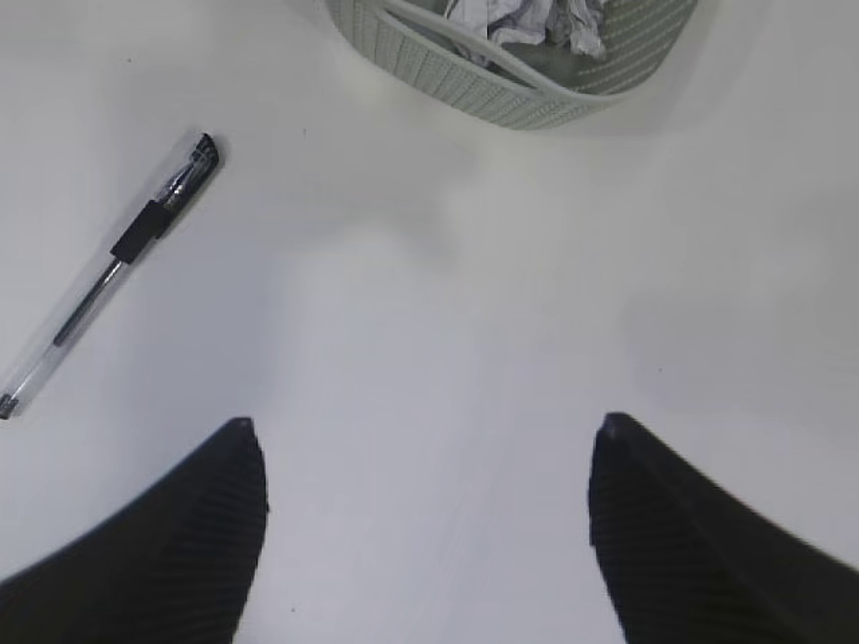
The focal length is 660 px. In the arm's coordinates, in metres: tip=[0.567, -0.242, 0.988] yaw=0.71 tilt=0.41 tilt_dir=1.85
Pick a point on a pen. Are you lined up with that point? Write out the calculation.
Pen: pixel (159, 213)
Where the gripper would land: (343, 327)
Offset right in the image ≈ -0.080 m
Offset up in the image ≈ 0.053 m
Image right, in the arm's axes = (cos(yaw), sin(yaw)) = (cos(0.71), sin(0.71)) = (0.758, 0.652)
Image up, in the arm's axes = (-sin(yaw), cos(yaw)) = (-0.652, 0.758)
Move = offset right · image right + offset up · image up = -0.080 · (0.758, 0.652) + 0.053 · (-0.652, 0.758) = (-0.095, -0.012) m
New position = tip + move = (0.567, -0.242) + (-0.095, -0.012) = (0.472, -0.254) m
Distance to move = √((-0.095)² + (-0.012)²) = 0.096 m
Lined up (within 0.02 m)? 0.096 ≥ 0.02, so no
